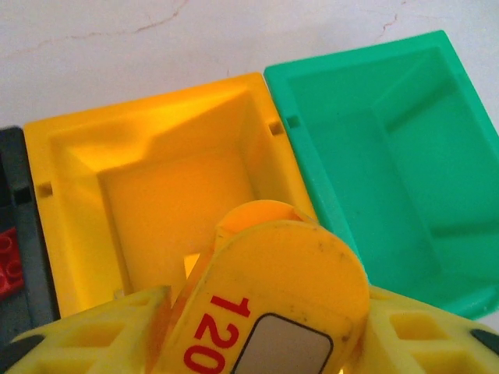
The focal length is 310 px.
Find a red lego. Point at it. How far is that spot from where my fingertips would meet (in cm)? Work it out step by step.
Where the fingertips would meet: pixel (255, 300), depth ≈ 9.4 cm
Red lego: pixel (8, 261), depth ≈ 17.7 cm
Ahead = object depth - fingertip depth = 17.7 - 9.4 = 8.3 cm
Right of the fingertips ≈ -14.2 cm
Down from the fingertips ≈ 0.9 cm
Straight-line distance = sqrt(ahead^2 + right^2 + down^2) = sqrt(8.3^2 + (-14.2)^2 + 0.9^2) = 16.5 cm
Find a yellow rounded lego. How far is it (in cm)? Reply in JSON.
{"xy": [272, 288], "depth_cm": 6.5}
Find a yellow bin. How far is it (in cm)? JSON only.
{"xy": [156, 187], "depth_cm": 21.3}
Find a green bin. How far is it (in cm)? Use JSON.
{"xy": [390, 156], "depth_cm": 24.7}
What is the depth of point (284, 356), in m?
0.066
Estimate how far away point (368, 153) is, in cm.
24.6
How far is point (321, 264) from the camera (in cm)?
6.5
